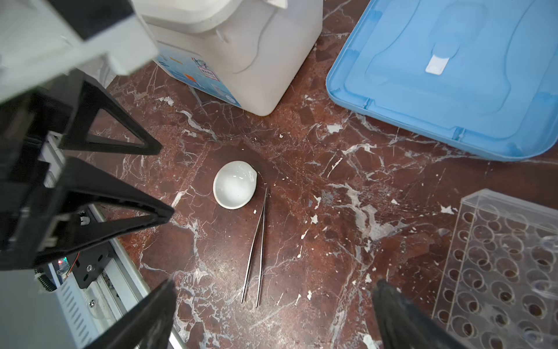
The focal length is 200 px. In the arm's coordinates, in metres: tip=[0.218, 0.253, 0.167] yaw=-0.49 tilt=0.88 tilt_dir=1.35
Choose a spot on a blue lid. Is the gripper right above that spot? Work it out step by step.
Blue lid: at (446, 68)
Going straight down, the gripper lands at: (311, 268)
Offset right in the image: about 0.193 m
Offset up in the image: about 0.223 m
Image right, in the arm's axes = (cos(yaw), sin(yaw)) = (cos(-0.49), sin(-0.49)) = (0.882, -0.471)
Image up, in the arm's axes = (-sin(yaw), cos(yaw)) = (0.471, 0.882)
Move = offset right * image right + offset up * image up = 0.193 * (0.882, -0.471) + 0.223 * (0.471, 0.882) = (0.275, 0.106) m
Goal = tip + move = (0.218, 0.253) + (0.275, 0.106) = (0.493, 0.359) m
Distance to move = sqrt(0.275^2 + 0.106^2) = 0.295 m
Lined up (within 0.02 m)? 0.295 >= 0.02, so no
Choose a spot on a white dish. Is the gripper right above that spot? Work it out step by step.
White dish: at (235, 177)
Going straight down, the gripper lands at: (311, 268)
Offset right in the image: about -0.098 m
Offset up in the image: about 0.114 m
Image right, in the arm's axes = (cos(yaw), sin(yaw)) = (cos(-0.49), sin(-0.49)) = (0.882, -0.471)
Image up, in the arm's axes = (-sin(yaw), cos(yaw)) = (0.471, 0.882)
Move = offset right * image right + offset up * image up = -0.098 * (0.882, -0.471) + 0.114 * (0.471, 0.882) = (-0.033, 0.147) m
Goal = tip + move = (0.218, 0.253) + (-0.033, 0.147) = (0.185, 0.400) m
Distance to move = sqrt((-0.033)^2 + 0.147^2) = 0.151 m
Lined up (within 0.02 m)? 0.151 >= 0.02, so no
